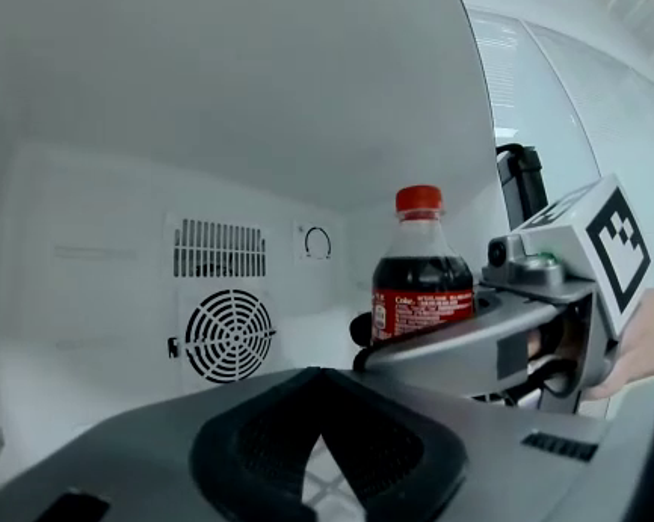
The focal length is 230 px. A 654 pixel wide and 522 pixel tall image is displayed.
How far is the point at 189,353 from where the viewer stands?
162 millimetres

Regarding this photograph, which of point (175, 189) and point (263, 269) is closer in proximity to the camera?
point (175, 189)

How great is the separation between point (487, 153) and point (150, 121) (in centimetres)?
26.3

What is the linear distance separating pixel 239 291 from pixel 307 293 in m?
0.088

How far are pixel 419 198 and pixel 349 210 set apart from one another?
0.617ft

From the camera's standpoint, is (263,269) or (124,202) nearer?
(124,202)

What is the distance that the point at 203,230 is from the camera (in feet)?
0.604

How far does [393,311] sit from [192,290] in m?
0.157

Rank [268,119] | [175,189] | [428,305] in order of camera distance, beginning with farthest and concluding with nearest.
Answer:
[175,189], [268,119], [428,305]

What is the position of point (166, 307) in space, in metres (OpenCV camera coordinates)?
(-0.125, 0.036, 0.154)

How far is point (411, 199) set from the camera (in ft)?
0.396

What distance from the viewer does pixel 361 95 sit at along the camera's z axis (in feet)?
0.392

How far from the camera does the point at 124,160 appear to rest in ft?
0.440

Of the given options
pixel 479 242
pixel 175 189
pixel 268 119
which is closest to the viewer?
pixel 268 119

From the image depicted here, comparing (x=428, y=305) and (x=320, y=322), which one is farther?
(x=320, y=322)

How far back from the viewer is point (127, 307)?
13.3 centimetres

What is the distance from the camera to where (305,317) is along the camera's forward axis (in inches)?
10.39

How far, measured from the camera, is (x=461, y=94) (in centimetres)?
11.3

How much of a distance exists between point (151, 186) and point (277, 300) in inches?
6.30

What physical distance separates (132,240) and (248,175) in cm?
11.5

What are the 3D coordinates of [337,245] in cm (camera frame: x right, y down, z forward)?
(1.5, -2.2, 31.7)

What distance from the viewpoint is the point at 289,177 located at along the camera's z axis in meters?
0.211

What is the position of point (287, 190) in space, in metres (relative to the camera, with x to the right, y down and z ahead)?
(-0.042, -0.076, 0.239)
